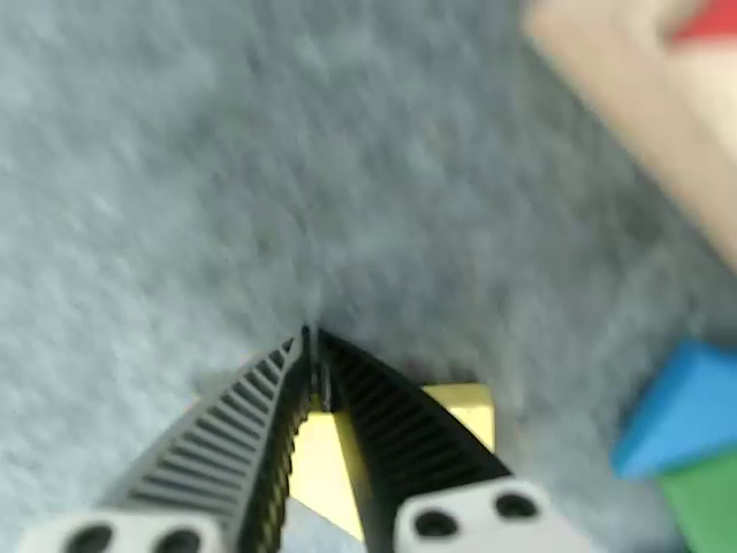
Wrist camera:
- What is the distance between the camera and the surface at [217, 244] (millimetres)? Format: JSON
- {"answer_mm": 108}
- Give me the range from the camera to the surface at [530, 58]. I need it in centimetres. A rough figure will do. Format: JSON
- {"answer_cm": 9}
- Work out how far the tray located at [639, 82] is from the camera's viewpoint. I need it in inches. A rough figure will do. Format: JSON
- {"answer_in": 4}
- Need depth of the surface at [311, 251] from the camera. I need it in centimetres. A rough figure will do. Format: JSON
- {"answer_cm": 11}
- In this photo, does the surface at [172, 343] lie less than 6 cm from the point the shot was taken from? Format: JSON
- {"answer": false}
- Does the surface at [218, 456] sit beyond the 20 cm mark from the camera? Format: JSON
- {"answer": false}
